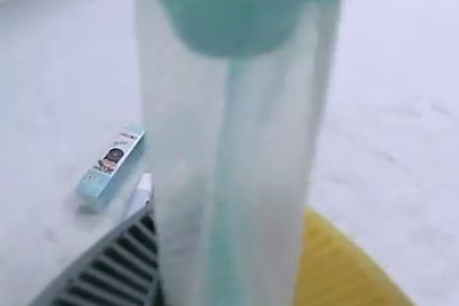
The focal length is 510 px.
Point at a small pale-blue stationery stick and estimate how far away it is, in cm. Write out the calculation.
Position in the image: (113, 167)
Opposite edges: (101, 157), (126, 177)
Size in the image = sqrt((126 - 101)^2 + (177 - 157)^2) = 32 px
True size ≈ 1.8 cm
Distance = focal length * true size / size in the image = 510 * 1.8 / 32 = 28.7 cm
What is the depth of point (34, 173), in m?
0.301
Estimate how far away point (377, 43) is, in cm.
39.6
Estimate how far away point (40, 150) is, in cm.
31.6
